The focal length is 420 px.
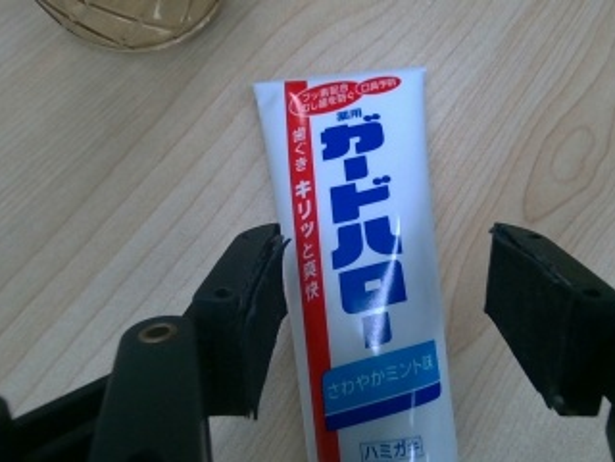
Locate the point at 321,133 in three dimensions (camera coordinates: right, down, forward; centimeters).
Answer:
(0.5, -3.0, 13.0)

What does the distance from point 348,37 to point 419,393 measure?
0.129 metres

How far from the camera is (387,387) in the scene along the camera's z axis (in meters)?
0.101

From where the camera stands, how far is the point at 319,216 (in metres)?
0.120

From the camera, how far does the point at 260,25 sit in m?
0.162

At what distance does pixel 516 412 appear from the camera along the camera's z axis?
0.430 feet

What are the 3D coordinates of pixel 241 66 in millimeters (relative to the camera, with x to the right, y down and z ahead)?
(-25, -62, 159)

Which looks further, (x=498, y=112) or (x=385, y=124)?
(x=498, y=112)

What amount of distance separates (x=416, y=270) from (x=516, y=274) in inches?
1.21

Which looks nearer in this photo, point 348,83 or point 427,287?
point 427,287

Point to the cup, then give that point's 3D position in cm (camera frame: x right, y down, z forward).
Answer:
[129,22], at (-6.6, -7.8, 16.2)

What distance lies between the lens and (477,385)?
133mm

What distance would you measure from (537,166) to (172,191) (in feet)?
0.434

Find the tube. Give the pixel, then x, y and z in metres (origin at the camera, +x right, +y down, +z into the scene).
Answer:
(364,280), at (0.015, 0.013, 0.110)

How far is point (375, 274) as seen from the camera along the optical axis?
0.110m

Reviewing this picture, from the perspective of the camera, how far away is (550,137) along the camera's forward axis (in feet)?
0.487

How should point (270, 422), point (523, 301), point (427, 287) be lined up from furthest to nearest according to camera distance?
point (270, 422) > point (427, 287) > point (523, 301)

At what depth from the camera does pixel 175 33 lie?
15.8 centimetres

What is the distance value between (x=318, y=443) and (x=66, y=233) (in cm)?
11.1
